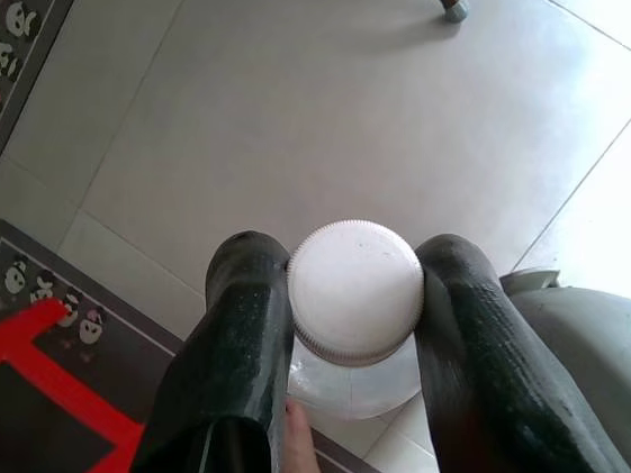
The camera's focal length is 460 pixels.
What is the distance between the camera and the white ribbed cap seen at (x=357, y=289)? Report lengths in inches. Round it. Number only.
Answer:
3
how far away is the surface at (x=257, y=220) from the camera in this shot
Report lengths in inches. Round it. Number only.
Answer:
27
Please compute the straight-line distance between the red stool seen at (x=73, y=402) and the white ribbed cap seen at (x=357, y=289). Report lengths in inches. Round it. Number only.
Answer:
27
What's the distance from my viewpoint to the surface at (x=402, y=21)? Report lengths in inches. Round it. Number only.
Answer:
24
Find the depth of the surface at (x=579, y=180). Report lengths in inches. Round it. Number only.
Answer:
24
Depth to the red stool seen at (x=73, y=402), please. Report lengths in inches. Round it. Number only.
Answer:
25
